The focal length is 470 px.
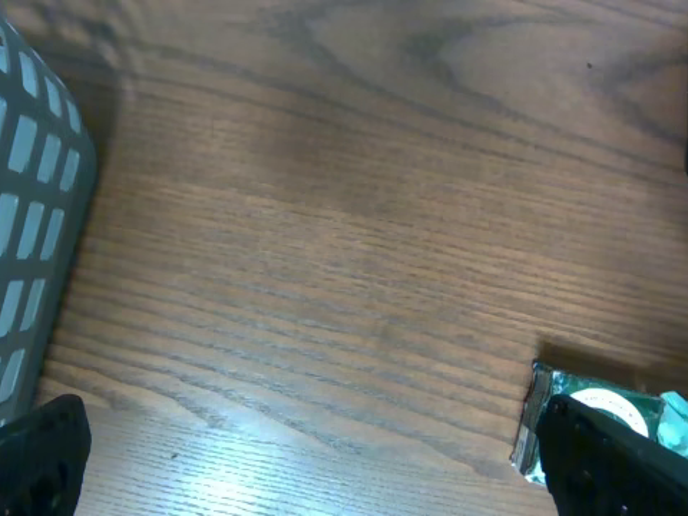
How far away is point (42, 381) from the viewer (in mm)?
265

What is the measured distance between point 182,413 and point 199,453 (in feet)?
0.084

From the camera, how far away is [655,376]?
0.289 m

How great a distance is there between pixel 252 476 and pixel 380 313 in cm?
12.3

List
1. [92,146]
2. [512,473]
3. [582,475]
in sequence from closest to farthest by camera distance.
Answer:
[582,475] → [92,146] → [512,473]

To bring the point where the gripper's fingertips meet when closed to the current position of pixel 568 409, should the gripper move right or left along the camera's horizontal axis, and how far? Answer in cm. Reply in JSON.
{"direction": "right", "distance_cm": 4.9}

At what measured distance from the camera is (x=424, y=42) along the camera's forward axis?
29.4 cm

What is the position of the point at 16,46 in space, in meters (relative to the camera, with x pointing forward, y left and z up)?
(0.171, 0.128, 0.083)

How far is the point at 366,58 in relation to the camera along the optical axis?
0.291m

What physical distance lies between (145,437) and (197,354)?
0.058 m

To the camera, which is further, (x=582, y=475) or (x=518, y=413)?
(x=518, y=413)

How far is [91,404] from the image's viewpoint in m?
0.266

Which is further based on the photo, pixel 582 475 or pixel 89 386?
pixel 89 386

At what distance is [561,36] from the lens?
30.0 cm

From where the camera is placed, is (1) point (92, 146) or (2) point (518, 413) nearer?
(1) point (92, 146)

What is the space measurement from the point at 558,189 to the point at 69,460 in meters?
0.288

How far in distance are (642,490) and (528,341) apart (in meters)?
0.230

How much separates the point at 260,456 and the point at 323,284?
10.8 cm

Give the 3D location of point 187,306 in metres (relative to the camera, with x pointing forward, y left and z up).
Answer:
(0.274, 0.095, -0.029)

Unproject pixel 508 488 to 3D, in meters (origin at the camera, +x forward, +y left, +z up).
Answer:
(0.279, -0.096, -0.135)

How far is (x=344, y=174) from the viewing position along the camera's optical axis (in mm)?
285

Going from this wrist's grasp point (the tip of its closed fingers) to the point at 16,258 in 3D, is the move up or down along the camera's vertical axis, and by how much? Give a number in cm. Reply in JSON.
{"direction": "up", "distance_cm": 3.4}

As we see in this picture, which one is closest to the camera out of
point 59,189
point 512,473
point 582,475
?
point 582,475

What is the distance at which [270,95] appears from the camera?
28.5cm

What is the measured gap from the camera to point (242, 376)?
273 mm

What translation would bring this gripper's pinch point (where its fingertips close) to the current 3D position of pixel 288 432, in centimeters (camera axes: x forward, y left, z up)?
(17.8, 2.5, -6.9)

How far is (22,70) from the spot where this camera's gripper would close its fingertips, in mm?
178
